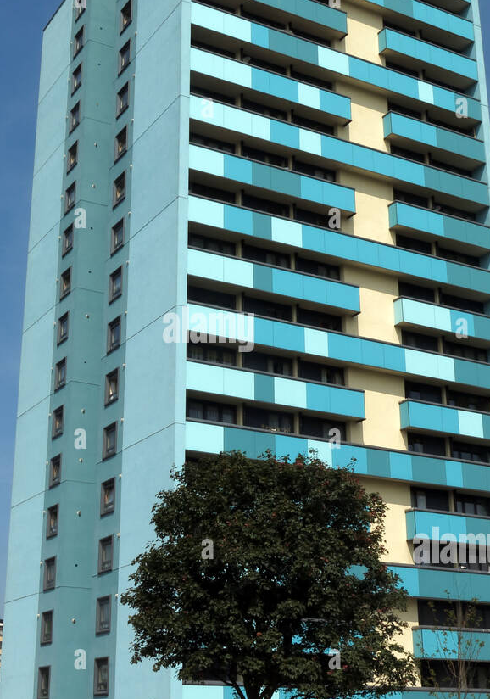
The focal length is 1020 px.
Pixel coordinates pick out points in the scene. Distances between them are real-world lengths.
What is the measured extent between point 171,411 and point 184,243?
8230 millimetres

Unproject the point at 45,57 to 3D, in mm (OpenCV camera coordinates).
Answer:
(-13882, -20289, 70643)

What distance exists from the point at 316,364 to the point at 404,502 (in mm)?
8566

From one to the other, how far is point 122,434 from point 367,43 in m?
28.8

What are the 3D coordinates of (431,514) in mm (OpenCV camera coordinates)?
(9604, 8489, 52533)

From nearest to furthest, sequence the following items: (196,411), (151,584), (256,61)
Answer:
(151,584) → (196,411) → (256,61)

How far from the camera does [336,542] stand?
3003 cm

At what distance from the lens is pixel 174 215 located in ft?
159

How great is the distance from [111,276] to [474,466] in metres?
22.2

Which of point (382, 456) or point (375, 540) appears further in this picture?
point (382, 456)

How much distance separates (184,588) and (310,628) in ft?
12.8

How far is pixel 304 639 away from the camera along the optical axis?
29.7 meters

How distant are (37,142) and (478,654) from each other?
43134 mm

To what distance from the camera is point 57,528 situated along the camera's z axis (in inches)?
2113

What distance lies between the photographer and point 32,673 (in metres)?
53.5

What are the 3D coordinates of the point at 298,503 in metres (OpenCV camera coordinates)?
(1.63, 4.66, 30.77)

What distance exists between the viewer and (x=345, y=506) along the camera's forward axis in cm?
3140

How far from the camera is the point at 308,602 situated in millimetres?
29619

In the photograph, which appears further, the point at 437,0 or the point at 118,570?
the point at 437,0

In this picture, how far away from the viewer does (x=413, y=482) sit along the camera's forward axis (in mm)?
52907

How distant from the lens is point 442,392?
57677 mm

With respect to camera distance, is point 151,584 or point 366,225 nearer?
point 151,584

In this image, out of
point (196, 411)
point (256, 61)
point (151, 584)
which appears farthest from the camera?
point (256, 61)
